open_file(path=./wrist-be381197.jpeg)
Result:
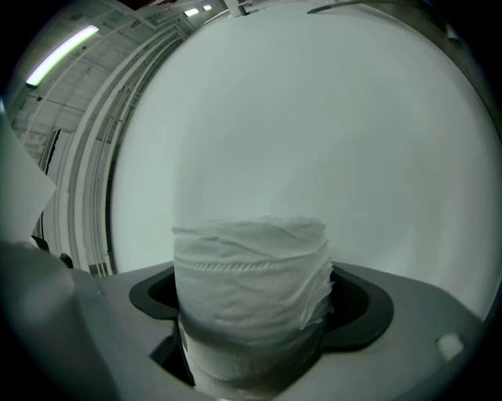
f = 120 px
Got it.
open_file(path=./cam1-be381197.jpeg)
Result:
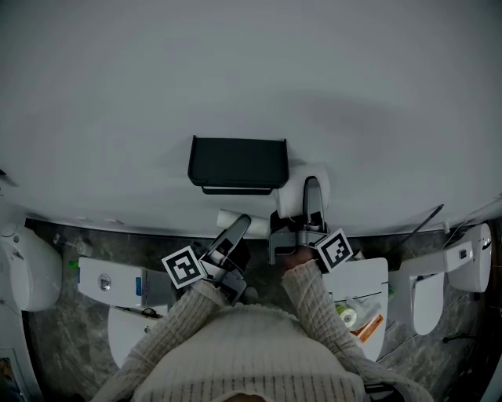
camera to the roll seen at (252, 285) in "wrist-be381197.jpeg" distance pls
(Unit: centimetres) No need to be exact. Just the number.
6
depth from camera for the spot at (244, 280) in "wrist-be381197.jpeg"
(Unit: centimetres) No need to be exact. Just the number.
6
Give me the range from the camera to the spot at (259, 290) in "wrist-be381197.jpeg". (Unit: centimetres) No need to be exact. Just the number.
6
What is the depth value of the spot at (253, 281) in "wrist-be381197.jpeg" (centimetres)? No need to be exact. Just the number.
6
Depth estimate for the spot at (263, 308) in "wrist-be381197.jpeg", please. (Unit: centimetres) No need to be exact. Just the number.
6
